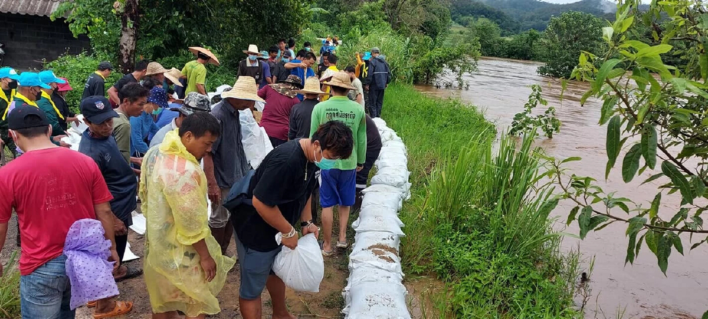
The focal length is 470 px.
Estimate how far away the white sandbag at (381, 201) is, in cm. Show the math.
Edges: (362, 199), (401, 202)
True span ~ 32.8 cm
Apparent span = sqrt((401 - 362)**2 + (202 - 199)**2) = 39 px
Depth = focal length * true span / apparent span = 470 * 32.8 / 39 = 395.3 cm
